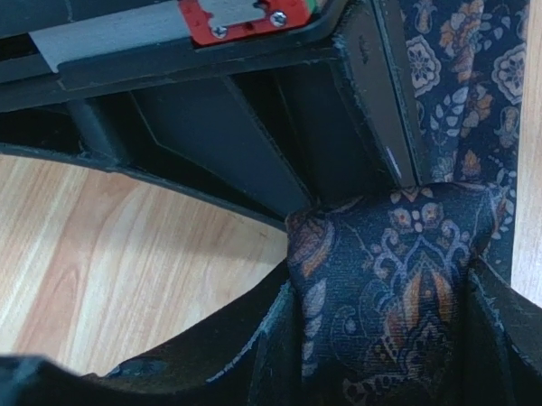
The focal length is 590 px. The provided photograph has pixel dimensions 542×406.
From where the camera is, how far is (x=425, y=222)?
0.118m

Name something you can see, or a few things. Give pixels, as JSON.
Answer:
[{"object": "navy paisley fabric tie", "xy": [461, 59]}]

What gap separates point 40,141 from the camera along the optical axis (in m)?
0.139

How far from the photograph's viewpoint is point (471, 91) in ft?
0.557

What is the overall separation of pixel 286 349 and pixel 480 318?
0.034 metres

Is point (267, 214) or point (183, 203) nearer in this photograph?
point (267, 214)

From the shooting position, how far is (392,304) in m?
0.114

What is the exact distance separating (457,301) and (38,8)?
0.297 feet

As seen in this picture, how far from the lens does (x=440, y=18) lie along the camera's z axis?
180mm

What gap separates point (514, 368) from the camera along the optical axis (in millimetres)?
73

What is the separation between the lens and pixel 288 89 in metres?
0.125

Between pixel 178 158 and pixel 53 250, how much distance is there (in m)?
0.068

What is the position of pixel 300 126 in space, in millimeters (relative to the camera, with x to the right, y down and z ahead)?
(7, -17, 130)

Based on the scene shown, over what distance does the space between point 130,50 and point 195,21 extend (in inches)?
0.62

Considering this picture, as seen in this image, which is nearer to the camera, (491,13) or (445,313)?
(445,313)

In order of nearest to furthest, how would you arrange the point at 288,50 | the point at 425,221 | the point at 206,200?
1. the point at 288,50
2. the point at 425,221
3. the point at 206,200

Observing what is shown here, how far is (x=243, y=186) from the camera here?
0.144 metres

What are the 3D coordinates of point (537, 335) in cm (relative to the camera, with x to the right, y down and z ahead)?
(4.1, 2.1, 8.5)
